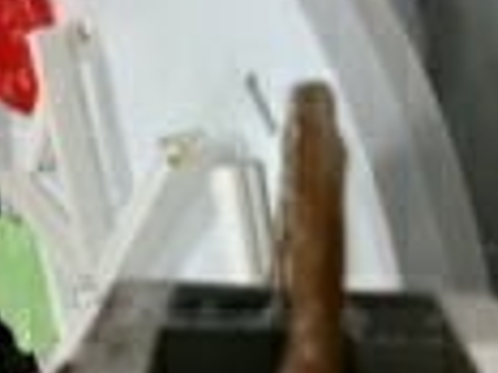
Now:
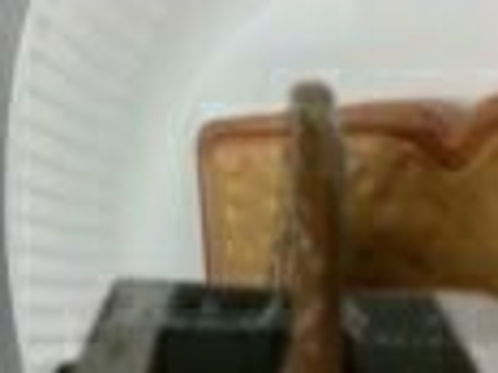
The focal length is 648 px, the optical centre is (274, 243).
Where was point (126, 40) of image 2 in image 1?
out of view
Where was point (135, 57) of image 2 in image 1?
out of view
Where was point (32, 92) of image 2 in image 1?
out of view
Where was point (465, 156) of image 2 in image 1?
out of view
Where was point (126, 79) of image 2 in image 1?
out of view
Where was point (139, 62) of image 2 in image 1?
out of view
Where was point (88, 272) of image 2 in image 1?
out of view
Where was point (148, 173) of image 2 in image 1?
out of view
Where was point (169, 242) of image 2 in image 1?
out of view
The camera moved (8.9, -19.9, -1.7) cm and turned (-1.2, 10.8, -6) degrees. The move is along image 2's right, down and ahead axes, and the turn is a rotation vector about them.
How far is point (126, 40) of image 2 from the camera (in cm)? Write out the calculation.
In image 1: out of view, so can't triangulate
Estimated depth: about 14.6 cm
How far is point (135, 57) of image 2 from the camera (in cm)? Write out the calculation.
In image 1: out of view, so can't triangulate
Estimated depth: about 14.8 cm
